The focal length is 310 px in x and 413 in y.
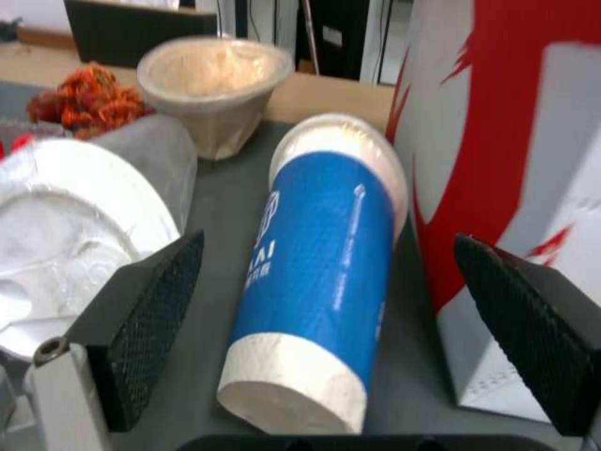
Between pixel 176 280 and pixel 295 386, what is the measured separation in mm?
48

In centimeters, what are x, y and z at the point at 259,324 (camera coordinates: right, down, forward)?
(-1.6, 2.9, 11.6)

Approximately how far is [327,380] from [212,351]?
0.082 m

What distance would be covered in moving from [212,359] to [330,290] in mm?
79

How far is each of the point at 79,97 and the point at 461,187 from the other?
38.4 centimetres

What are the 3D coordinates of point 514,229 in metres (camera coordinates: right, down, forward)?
(0.084, 0.002, 0.119)

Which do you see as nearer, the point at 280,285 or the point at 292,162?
the point at 280,285

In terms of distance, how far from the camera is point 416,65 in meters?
0.226

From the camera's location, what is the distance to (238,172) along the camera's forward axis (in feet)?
0.971

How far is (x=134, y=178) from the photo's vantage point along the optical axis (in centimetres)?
13.3

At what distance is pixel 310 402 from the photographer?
105mm

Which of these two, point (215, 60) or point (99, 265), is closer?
point (99, 265)

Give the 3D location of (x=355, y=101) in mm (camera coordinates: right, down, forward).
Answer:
(85, -144, 474)

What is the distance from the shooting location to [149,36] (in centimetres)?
52.7

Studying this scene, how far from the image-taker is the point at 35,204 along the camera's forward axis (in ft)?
0.387

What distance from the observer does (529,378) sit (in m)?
0.083

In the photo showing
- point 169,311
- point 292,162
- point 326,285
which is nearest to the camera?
point 169,311

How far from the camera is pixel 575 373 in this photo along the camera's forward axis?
0.224ft

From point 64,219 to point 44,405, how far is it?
80 millimetres

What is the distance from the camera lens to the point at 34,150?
11.6 centimetres

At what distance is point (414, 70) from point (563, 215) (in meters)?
0.159

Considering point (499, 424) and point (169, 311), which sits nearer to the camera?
point (169, 311)

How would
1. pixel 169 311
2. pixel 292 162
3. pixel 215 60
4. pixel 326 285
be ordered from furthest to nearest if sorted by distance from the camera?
pixel 215 60, pixel 292 162, pixel 326 285, pixel 169 311
